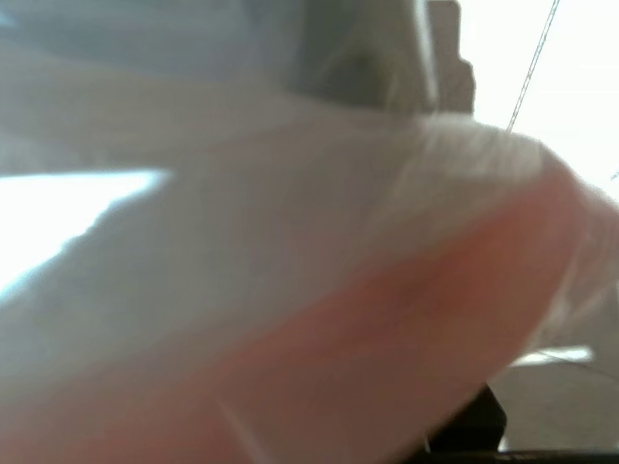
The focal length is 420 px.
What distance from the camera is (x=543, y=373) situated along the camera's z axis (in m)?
0.304

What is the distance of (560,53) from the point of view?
25.3 cm

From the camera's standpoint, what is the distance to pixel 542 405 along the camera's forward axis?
1.020ft

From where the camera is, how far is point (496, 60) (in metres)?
0.262

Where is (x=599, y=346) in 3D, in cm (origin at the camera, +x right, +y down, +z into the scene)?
(19.8, 7.8, 28.9)

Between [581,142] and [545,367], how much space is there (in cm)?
15.8

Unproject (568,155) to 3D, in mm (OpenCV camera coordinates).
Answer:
(163, -48, 268)

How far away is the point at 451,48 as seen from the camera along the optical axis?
267 mm

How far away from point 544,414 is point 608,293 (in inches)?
4.04

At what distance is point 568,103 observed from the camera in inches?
10.20

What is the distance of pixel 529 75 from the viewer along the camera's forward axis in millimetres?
260

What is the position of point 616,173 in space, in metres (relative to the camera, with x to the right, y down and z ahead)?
(0.190, -0.037, 0.264)

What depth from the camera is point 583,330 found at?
0.290m

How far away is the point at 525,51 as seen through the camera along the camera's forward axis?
0.257m
